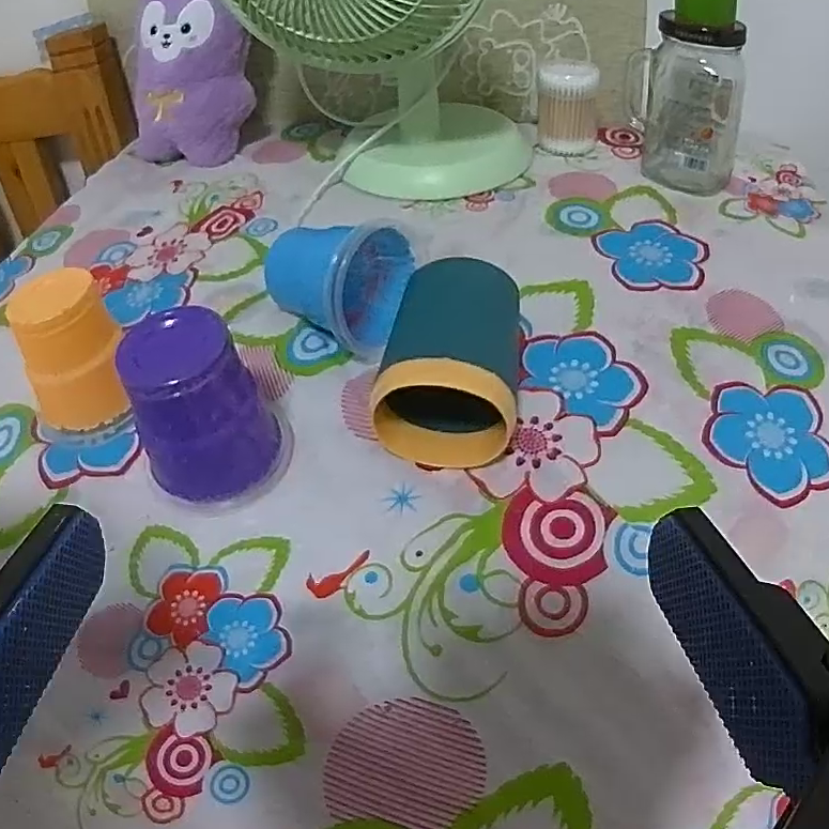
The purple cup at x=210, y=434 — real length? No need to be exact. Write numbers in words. Nine centimetres
